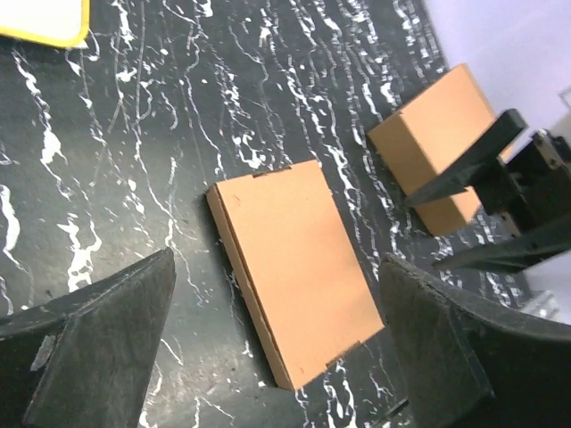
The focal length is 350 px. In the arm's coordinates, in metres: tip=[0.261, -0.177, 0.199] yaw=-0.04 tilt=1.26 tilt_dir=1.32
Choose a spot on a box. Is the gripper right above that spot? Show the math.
Box: at (302, 283)
Going straight down, the gripper lands at: (158, 296)
Offset right in the image ≈ 0.126 m
Offset up in the image ≈ 0.017 m
Image right, in the arm's axes = (cos(yaw), sin(yaw)) = (cos(-0.04), sin(-0.04)) = (0.999, -0.040)
Image up, in the arm's axes = (-sin(yaw), cos(yaw)) = (0.040, 0.999)
Move = offset right · image right + offset up · image up = 0.126 · (0.999, -0.040) + 0.017 · (0.040, 0.999) = (0.127, 0.012) m
Target = tip + move = (0.261, -0.177) + (0.127, 0.012) = (0.388, -0.165) m
Length of the move = √(0.127² + 0.012²) = 0.128 m
Lined up (within 0.02 m)? 0.128 ≥ 0.02, so no
